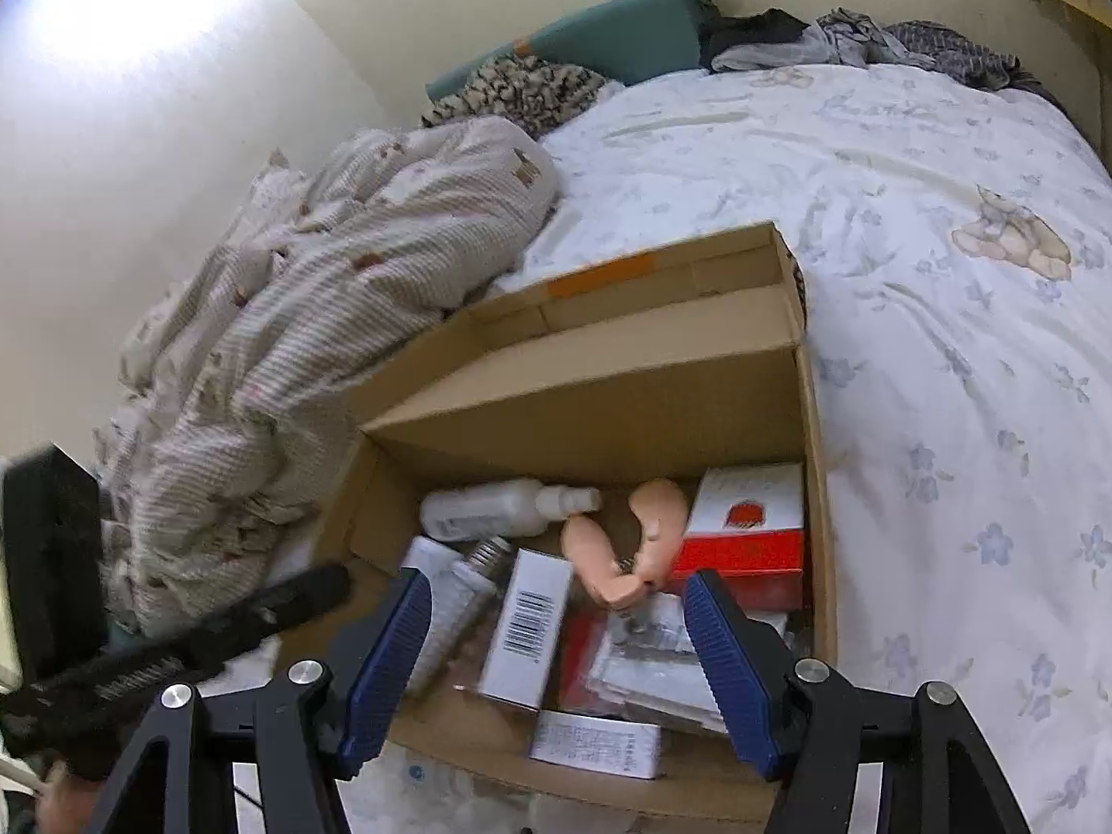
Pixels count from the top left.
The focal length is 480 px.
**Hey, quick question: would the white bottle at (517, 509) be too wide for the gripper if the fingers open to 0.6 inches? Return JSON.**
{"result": true}

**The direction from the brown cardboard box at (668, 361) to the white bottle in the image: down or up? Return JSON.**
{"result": "down"}

